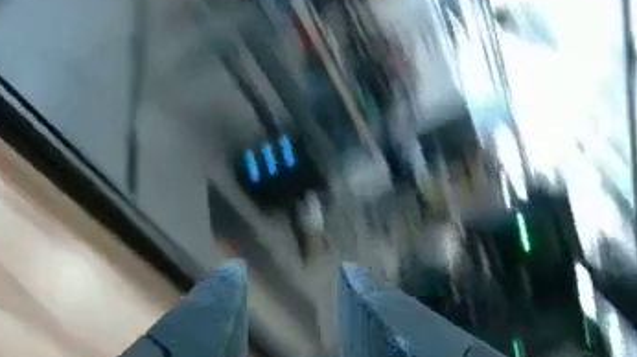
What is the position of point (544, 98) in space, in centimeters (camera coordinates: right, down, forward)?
(109.2, -39.2, 309.7)

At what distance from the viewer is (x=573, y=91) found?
10.089 ft

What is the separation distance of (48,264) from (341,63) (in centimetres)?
214.1

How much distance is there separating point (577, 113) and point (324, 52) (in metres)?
1.452

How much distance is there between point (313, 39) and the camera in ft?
7.559

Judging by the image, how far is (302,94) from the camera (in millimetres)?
2297

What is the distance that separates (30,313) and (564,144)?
3153 millimetres

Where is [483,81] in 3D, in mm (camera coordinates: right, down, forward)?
(783, -466, 3020)

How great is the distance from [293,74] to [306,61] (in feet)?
0.249

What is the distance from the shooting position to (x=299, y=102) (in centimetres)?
229.3

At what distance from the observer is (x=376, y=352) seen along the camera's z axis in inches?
3.41

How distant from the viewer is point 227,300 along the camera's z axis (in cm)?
8.8

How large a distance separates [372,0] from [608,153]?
149.7cm

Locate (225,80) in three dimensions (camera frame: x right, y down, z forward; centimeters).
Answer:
(-33.8, -35.3, 212.6)

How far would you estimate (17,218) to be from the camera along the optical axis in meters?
0.307

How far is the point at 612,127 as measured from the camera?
10.140 feet

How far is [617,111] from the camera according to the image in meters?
3.073

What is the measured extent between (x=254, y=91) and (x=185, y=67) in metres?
0.284
